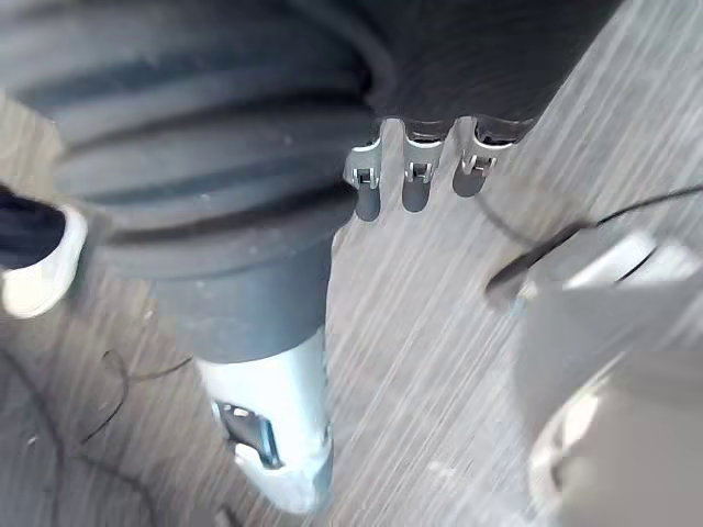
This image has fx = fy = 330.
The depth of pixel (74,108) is 0.050 metres.
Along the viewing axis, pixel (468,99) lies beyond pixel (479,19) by 0.028 metres.
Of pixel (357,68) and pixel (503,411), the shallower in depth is pixel (357,68).
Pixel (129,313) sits 0.809 metres from the camera.
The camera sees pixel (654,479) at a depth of 0.217 metres.
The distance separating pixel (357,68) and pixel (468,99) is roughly 0.050 metres.
